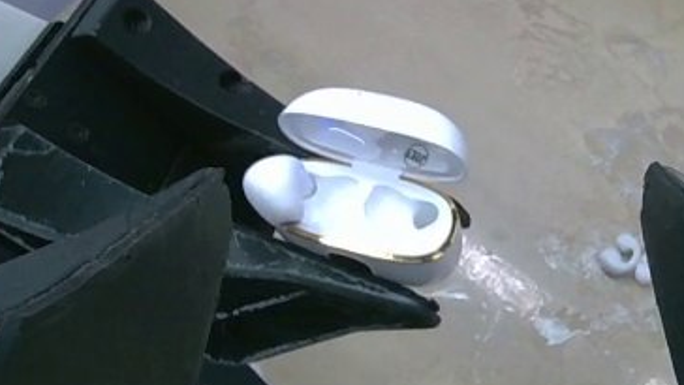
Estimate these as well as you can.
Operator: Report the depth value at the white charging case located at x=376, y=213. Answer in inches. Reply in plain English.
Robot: The z-distance from the camera to the white charging case located at x=376, y=213 is 7.7 in.
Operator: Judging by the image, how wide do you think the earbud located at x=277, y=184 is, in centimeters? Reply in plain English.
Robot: For the earbud located at x=277, y=184, the width is 1.8 cm.
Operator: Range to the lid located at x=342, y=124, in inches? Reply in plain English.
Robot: Measured from the camera, the lid located at x=342, y=124 is 7.7 in away.
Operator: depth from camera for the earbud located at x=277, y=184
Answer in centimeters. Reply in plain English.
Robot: Along the camera's viewing axis, the earbud located at x=277, y=184 is 19.2 cm out.
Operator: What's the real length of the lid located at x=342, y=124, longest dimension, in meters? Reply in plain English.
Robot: The longest measurement of the lid located at x=342, y=124 is around 0.049 m.
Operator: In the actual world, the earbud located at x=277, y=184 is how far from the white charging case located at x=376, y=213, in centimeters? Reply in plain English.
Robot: The direct distance between the earbud located at x=277, y=184 and the white charging case located at x=376, y=213 works out to 2.7 cm.
